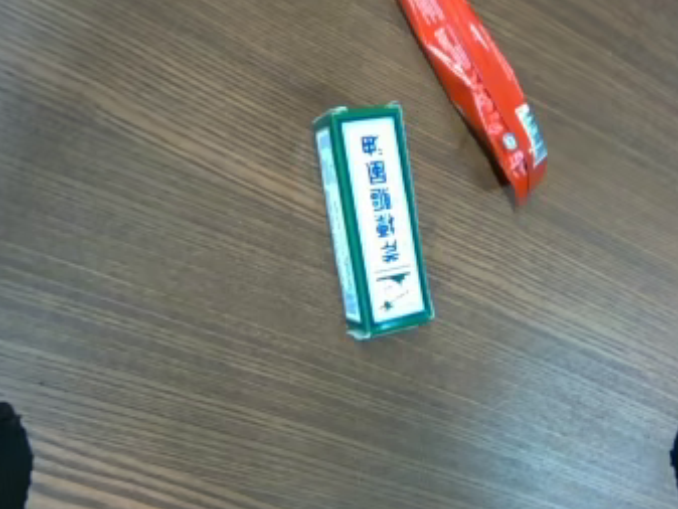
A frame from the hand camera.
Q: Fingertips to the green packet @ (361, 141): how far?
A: That's about 18.6 cm.
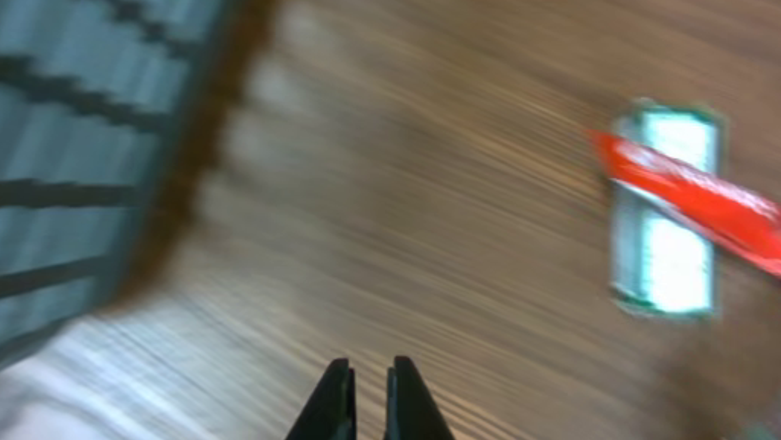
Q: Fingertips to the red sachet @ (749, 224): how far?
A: That's about 20.9 cm.
